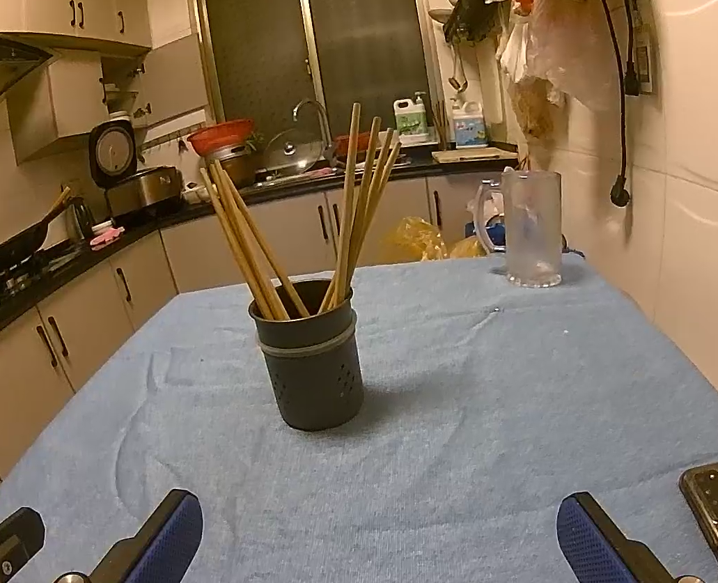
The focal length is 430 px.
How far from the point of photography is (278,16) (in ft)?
6.08

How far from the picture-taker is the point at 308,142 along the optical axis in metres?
2.07

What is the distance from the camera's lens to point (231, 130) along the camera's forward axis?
5.966 ft

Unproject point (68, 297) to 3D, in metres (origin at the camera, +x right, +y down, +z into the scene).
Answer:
(-0.890, -0.025, 1.102)

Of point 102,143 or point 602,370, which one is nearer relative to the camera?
point 602,370

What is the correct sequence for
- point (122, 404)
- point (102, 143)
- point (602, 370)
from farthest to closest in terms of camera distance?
point (102, 143) → point (122, 404) → point (602, 370)

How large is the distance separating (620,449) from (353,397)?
0.700ft

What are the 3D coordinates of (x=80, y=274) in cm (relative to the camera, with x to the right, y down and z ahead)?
(-88.8, -9.4, 116.7)

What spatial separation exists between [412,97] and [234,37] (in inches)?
38.71

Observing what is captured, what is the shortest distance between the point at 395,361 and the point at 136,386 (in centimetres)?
30.3

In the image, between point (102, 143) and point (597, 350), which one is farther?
point (102, 143)

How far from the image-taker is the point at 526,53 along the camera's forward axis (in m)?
0.67

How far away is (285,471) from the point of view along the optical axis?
29.1cm

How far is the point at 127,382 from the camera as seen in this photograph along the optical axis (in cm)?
46.1

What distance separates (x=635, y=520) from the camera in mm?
193

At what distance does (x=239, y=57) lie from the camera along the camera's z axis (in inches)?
76.59

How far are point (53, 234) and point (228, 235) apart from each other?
183.2cm

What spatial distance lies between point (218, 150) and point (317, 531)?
1.90 meters

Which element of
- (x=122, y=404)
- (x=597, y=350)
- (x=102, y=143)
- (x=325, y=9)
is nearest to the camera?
(x=597, y=350)

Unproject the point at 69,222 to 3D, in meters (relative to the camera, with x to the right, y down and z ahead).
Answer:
(-1.340, -0.386, 1.662)

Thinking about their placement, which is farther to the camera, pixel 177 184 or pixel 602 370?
pixel 177 184

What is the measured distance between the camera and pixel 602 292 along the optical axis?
50.0 cm

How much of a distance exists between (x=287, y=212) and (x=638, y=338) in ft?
4.53
